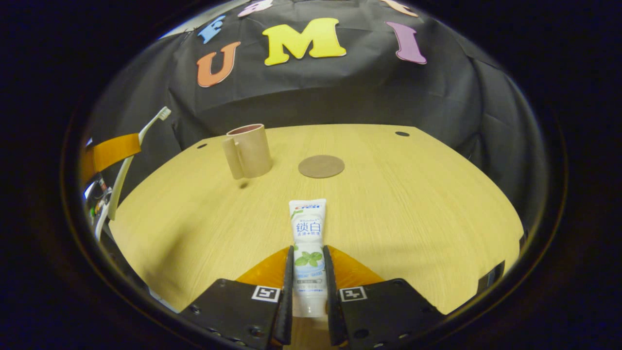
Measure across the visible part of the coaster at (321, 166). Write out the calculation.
Actual size ~ 9.4 cm
Edges: (298, 166), (344, 166)
Size in pixels = 344 - 298 = 46 px
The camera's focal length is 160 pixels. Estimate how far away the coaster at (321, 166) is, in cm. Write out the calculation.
Depth = focal length * actual size / size in pixels = 160 * 9.4 / 46 = 32.7 cm
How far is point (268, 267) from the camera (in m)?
0.095
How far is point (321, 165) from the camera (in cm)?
31.8
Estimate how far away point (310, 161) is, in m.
0.338
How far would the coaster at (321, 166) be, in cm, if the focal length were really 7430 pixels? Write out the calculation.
Depth = focal length * actual size / size in pixels = 7430 * 9.4 / 46 = 1518.3 cm
